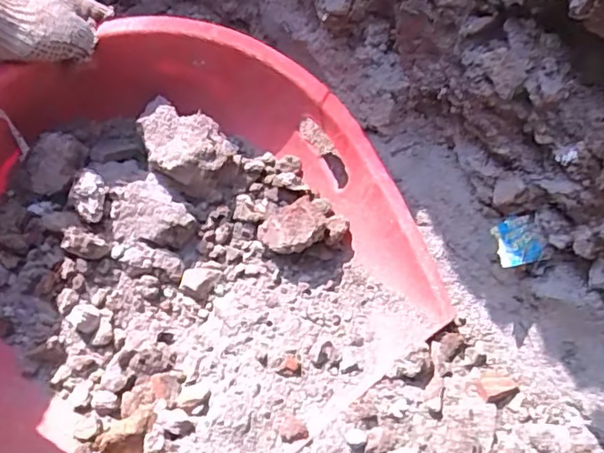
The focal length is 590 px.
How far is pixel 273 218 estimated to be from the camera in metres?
0.56

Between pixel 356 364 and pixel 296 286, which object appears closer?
pixel 356 364

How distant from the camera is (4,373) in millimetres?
504

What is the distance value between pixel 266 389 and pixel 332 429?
0.204 ft

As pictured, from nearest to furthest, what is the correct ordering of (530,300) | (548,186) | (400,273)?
(548,186), (530,300), (400,273)

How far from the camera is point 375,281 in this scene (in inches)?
21.54

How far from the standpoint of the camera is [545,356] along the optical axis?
48.8 cm

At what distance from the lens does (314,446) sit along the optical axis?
1.528 feet

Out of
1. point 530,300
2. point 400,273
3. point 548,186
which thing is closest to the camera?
point 548,186

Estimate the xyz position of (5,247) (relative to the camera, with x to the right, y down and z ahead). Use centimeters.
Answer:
(-27.1, 2.0, 53.2)

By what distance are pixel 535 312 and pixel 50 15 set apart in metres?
0.48

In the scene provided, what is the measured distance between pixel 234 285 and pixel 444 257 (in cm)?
20.0

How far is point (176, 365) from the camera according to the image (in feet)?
1.63

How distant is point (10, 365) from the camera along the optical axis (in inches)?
20.09

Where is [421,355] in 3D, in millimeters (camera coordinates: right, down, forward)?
(98, 105, 481)

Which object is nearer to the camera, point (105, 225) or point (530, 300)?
point (530, 300)

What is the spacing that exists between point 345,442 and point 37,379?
271mm

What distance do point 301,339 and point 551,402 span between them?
210mm

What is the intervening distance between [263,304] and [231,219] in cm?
9.3

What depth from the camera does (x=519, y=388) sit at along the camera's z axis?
0.49m

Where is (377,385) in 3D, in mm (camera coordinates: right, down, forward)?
(62, 132, 488)

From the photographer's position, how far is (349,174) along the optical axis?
0.58 m
